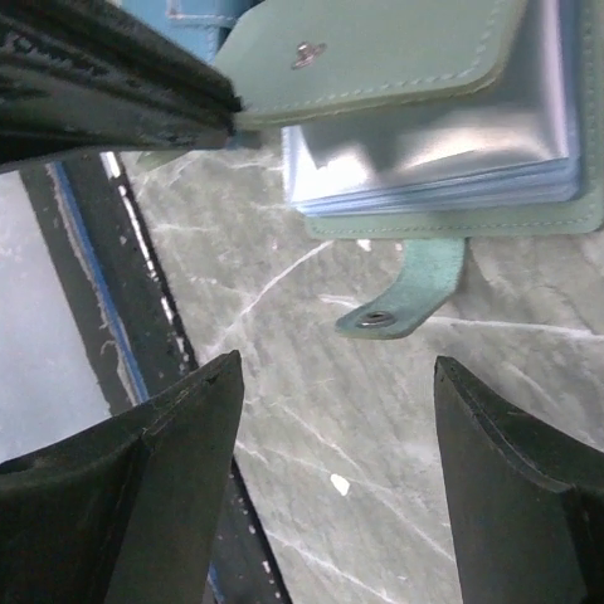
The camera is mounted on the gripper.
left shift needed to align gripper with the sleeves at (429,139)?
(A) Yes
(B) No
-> B
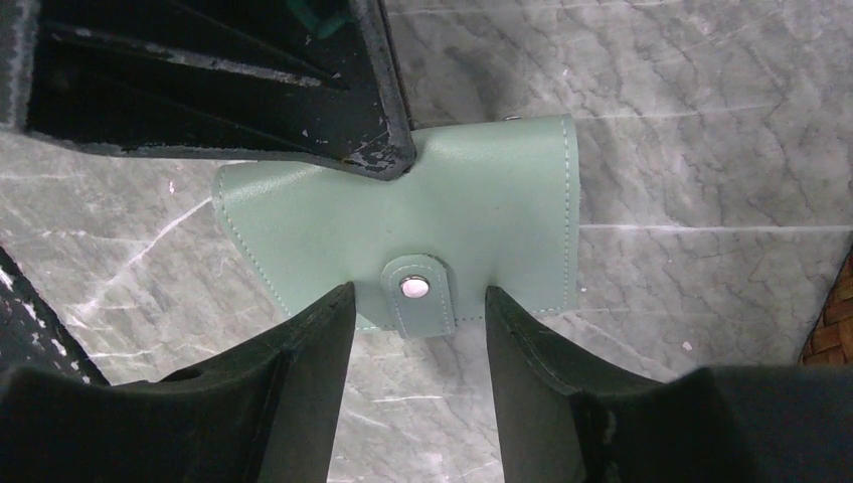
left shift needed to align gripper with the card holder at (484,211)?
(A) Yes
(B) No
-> B
